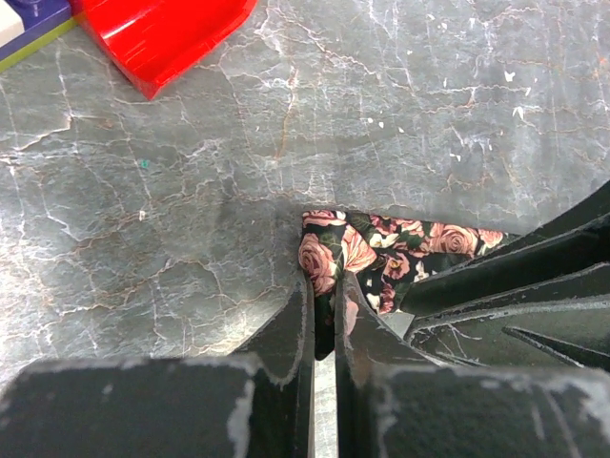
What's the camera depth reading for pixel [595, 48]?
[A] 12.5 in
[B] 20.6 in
[A]
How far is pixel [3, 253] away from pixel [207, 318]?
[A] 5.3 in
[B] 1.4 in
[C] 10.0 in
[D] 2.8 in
[D]
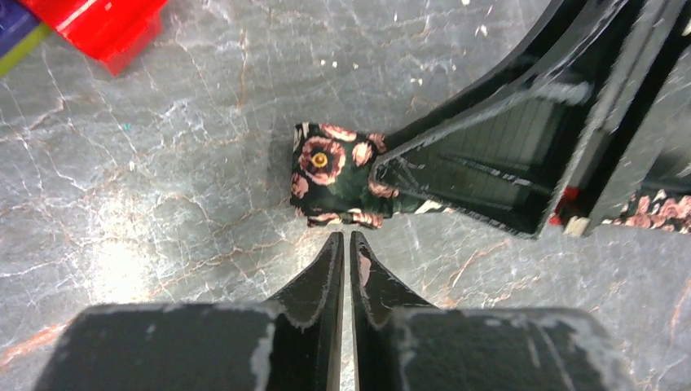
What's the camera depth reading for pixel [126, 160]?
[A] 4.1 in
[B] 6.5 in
[B]
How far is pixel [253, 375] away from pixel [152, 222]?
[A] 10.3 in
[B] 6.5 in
[B]
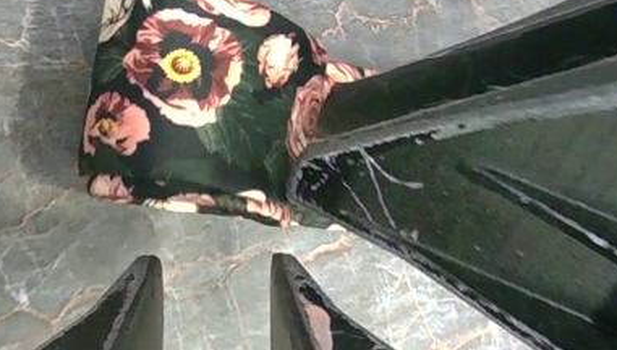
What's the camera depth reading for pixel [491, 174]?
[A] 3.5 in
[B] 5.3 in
[B]
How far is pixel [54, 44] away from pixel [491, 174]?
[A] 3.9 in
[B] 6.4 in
[A]
